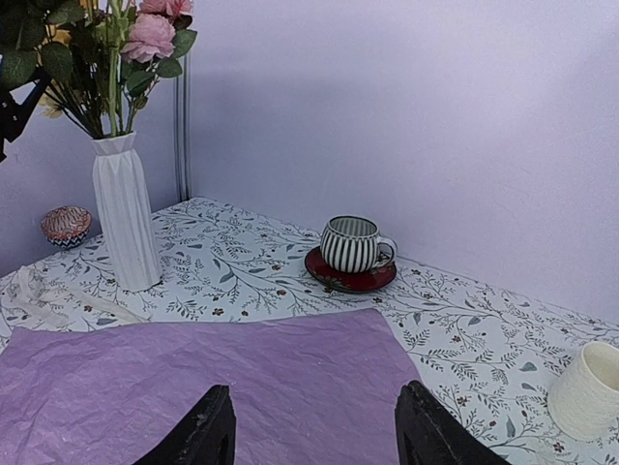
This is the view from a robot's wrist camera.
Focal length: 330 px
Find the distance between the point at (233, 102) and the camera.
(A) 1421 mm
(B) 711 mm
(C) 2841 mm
B
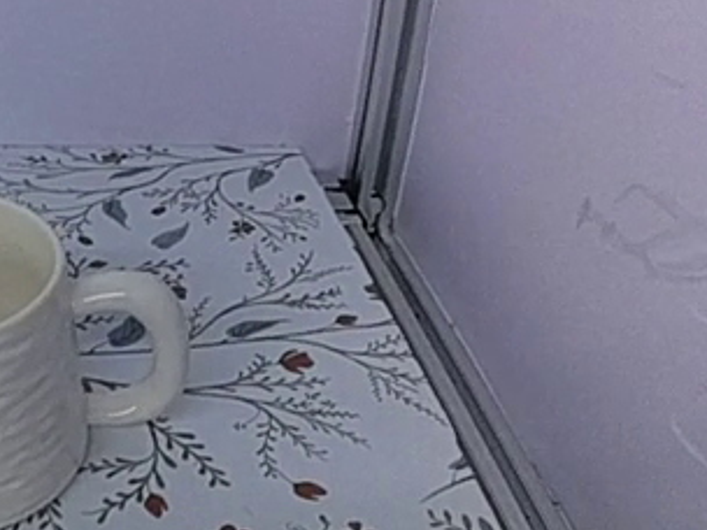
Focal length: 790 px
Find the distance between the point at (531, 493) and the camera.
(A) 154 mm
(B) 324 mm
B
